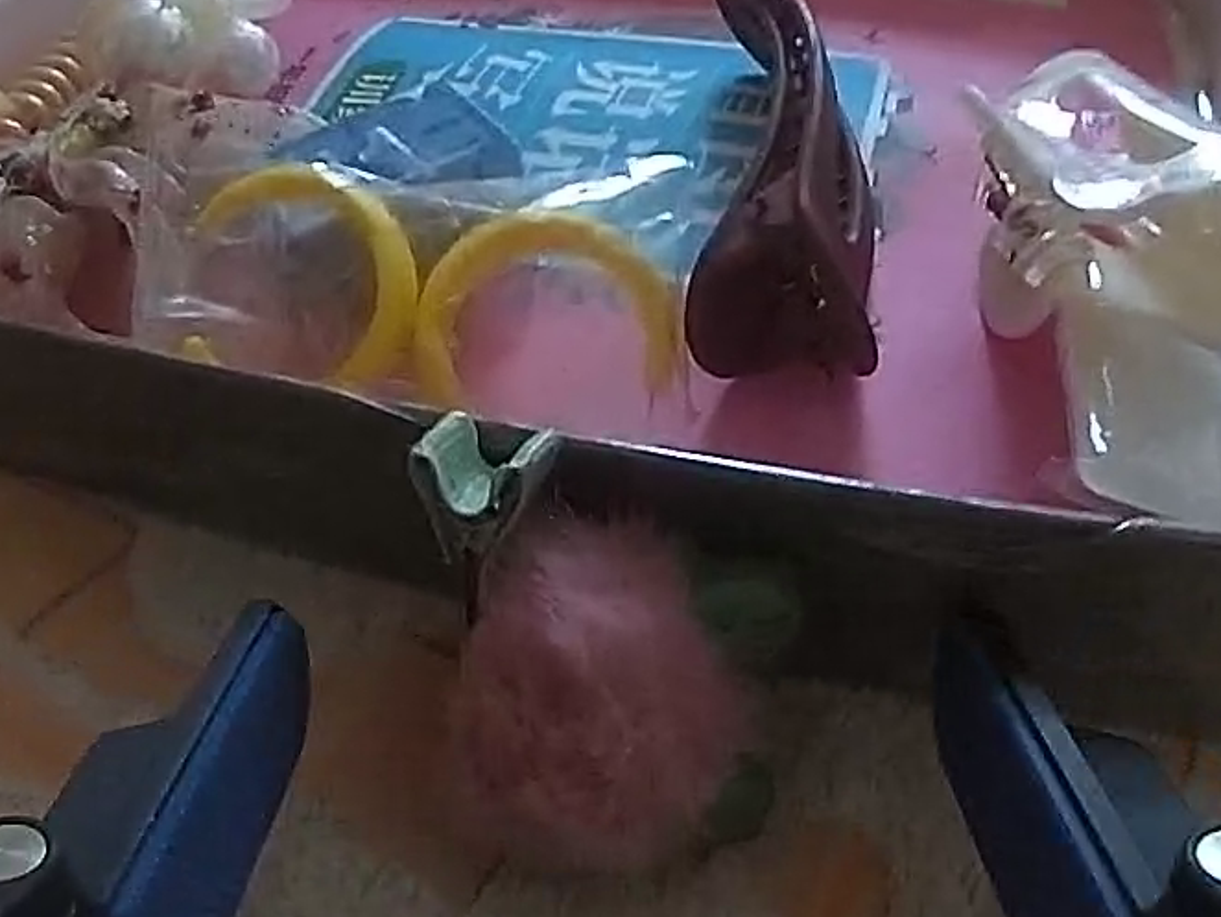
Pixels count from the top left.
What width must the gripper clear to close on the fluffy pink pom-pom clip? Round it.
roughly 3 centimetres
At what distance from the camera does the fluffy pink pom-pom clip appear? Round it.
roughly 10 centimetres
